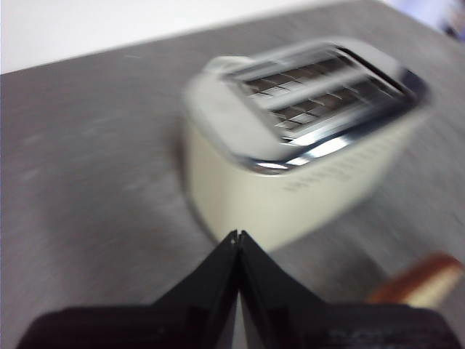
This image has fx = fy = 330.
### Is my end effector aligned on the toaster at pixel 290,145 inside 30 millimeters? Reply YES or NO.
NO

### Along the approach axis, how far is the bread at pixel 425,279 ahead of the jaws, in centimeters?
12.5 centimeters

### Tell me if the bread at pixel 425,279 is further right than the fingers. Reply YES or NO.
YES

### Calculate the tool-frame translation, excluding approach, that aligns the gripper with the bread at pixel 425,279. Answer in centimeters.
right 15.6 centimeters, down 10.9 centimeters

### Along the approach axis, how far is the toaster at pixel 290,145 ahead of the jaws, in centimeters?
16.5 centimeters

